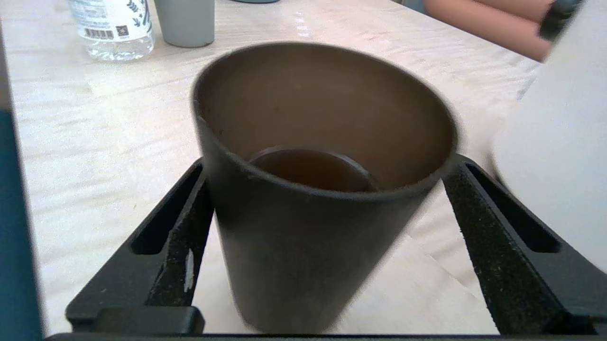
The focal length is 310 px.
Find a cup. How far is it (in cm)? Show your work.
Location: (310, 104)
Opposite edges: (312, 44), (353, 295)
Size in pixels = √((353 - 312)² + (295 - 44)²) = 254 px
Physical size ≈ 9.5 cm
Depth = focal length · physical size / size in pixels = 310 · 9.5 / 254 = 11.6 cm
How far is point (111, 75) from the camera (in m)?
0.315
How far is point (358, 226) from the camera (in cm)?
8.1
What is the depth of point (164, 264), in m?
0.071
